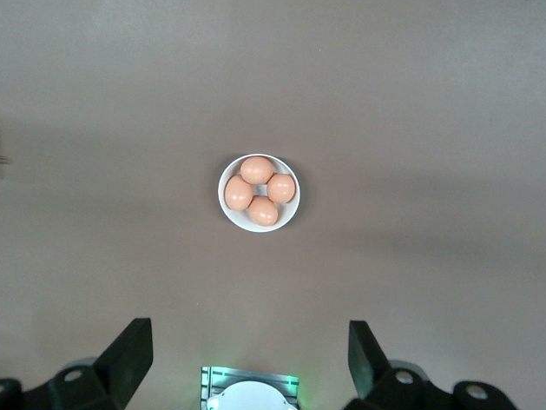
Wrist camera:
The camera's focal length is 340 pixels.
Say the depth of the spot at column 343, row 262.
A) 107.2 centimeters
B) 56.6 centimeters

B) 56.6 centimeters

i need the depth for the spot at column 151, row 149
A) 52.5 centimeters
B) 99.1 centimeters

A) 52.5 centimeters

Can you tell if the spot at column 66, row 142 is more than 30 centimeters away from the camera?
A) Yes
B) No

A) Yes

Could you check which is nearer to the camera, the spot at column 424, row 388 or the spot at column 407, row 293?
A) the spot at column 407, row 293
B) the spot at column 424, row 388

B) the spot at column 424, row 388

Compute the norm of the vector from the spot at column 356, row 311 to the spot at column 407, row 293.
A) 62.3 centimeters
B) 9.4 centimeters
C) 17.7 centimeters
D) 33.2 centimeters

B) 9.4 centimeters

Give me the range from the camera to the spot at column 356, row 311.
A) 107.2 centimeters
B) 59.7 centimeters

B) 59.7 centimeters

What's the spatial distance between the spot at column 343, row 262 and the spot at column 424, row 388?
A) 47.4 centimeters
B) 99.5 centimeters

A) 47.4 centimeters

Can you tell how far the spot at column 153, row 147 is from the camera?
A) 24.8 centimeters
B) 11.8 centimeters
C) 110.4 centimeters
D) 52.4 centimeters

D) 52.4 centimeters

